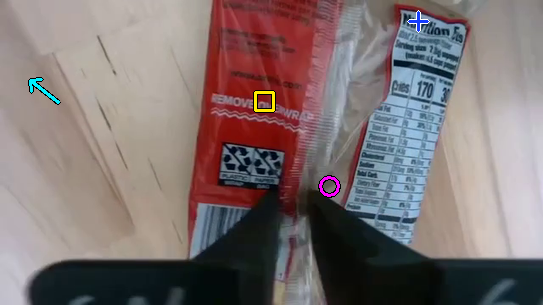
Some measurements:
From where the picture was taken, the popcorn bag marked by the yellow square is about 9.0 centimeters away.
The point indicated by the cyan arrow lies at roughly 9.0 centimeters from the camera.
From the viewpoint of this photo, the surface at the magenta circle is 10.2 centimeters away.
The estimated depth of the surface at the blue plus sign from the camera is 9.3 centimeters.
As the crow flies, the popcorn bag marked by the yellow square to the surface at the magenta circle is 4.0 centimeters.
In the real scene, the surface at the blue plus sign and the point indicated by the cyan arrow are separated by 13.2 centimeters, point to point.
